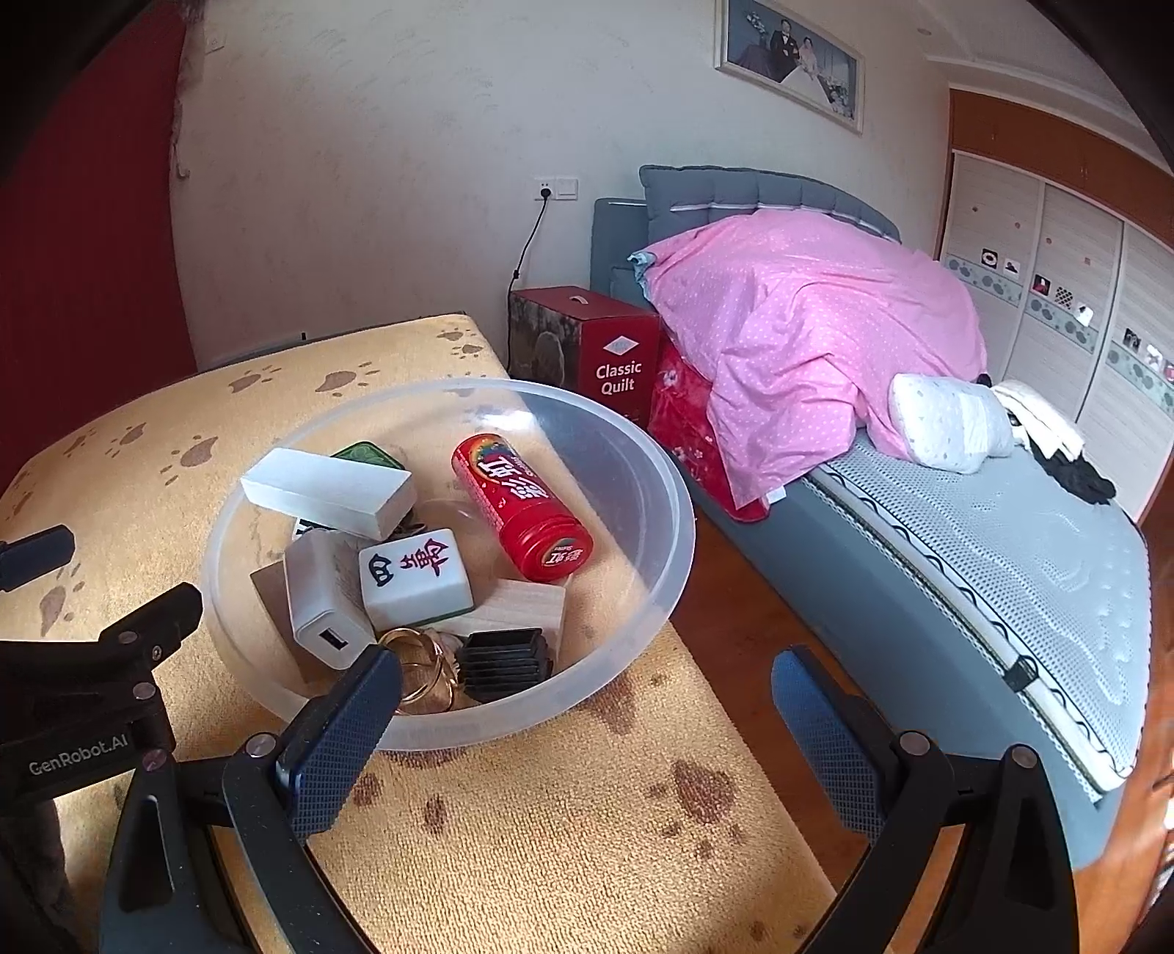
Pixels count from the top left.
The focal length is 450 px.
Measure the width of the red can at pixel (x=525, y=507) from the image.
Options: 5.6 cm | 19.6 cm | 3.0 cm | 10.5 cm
3.0 cm
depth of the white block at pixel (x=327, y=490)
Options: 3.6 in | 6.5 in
6.5 in
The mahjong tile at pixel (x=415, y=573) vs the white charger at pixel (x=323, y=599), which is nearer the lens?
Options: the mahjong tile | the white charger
the white charger
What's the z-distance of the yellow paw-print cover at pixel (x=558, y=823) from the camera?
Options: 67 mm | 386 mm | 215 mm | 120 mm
120 mm
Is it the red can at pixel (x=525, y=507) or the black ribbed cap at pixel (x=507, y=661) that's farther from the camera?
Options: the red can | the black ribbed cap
the red can
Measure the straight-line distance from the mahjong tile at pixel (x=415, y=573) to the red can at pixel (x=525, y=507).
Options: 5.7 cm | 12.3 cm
5.7 cm
